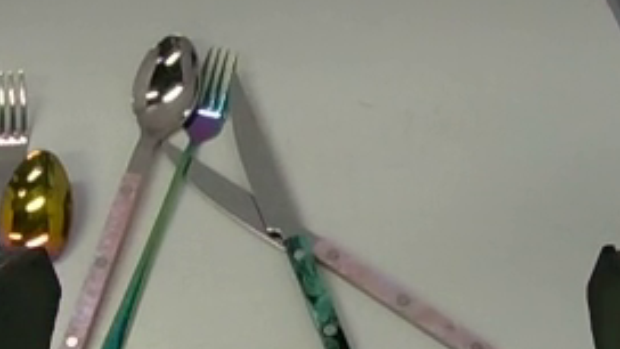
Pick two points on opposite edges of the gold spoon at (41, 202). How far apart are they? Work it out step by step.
True size ≈ 3.8 cm
Edge pixels: (3, 197), (71, 207)
Size in pixels = √((71 − 3)² + (207 − 197)²) = 69 px
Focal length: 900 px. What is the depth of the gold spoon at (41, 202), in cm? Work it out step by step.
Depth = focal length × true size / size in pixels = 900 × 3.8 / 69 = 49.6 cm
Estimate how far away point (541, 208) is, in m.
0.513
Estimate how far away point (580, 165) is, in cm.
52.8
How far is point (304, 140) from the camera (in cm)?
54.1
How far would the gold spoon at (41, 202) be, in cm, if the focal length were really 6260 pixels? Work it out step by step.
Depth = focal length × true size / size in pixels = 6260 × 3.8 / 69 = 344.8 cm
